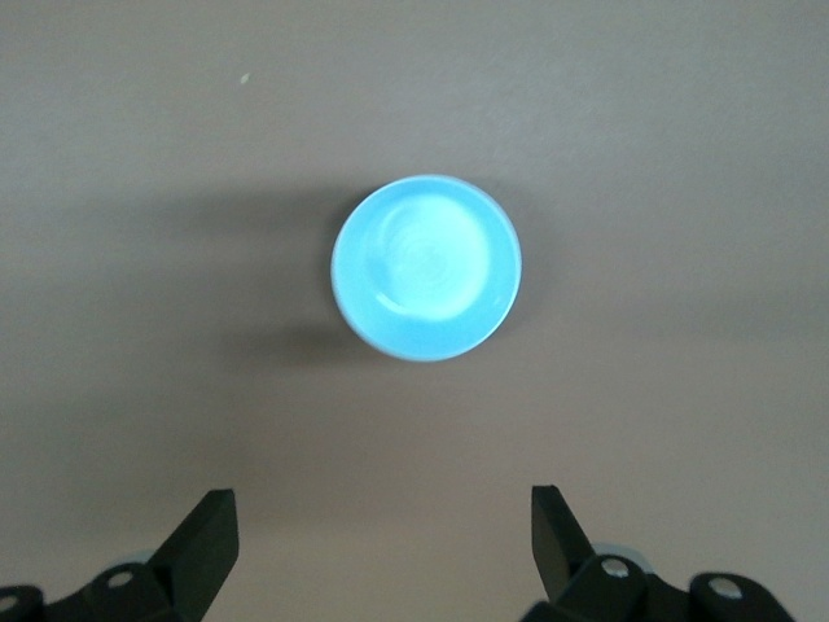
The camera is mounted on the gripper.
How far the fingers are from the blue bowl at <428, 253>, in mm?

approx 217 mm

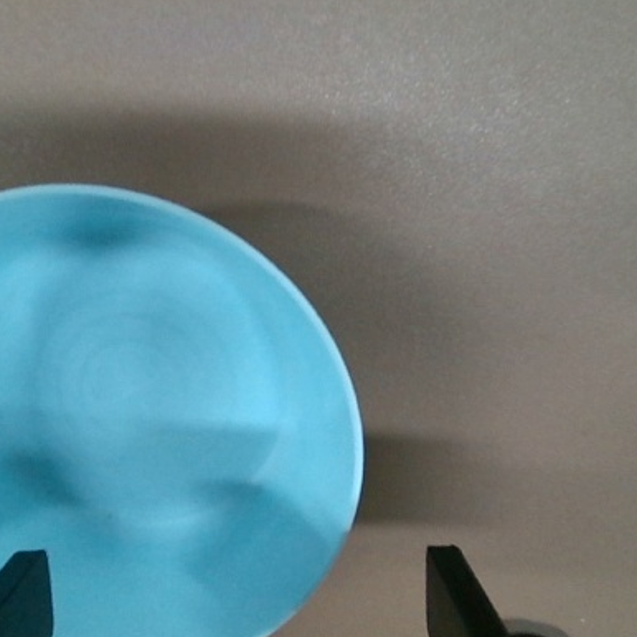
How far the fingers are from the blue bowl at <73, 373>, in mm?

approx 69 mm

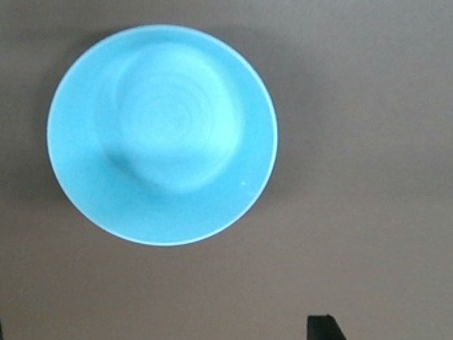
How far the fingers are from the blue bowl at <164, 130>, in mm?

approx 161 mm

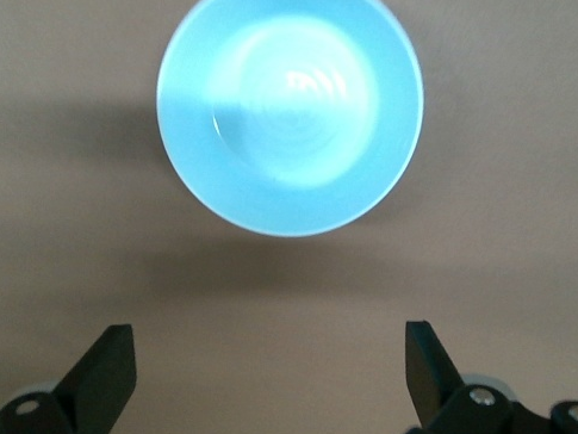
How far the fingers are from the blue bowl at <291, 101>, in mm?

approx 126 mm

